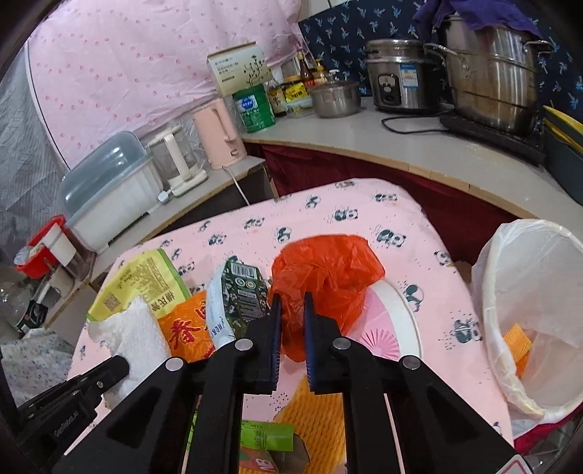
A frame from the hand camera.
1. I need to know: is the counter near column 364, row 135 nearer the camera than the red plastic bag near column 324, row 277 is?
No
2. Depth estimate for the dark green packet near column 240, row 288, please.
Approx. 24 cm
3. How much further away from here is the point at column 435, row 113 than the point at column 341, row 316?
Approx. 39 cm
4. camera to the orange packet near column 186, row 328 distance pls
Approx. 21 cm
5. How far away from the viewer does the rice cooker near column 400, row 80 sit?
Approx. 47 cm
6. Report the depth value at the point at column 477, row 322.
Approx. 15 cm
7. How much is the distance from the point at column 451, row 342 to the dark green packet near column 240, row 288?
Approx. 22 cm
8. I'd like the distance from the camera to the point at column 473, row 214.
Approx. 29 cm
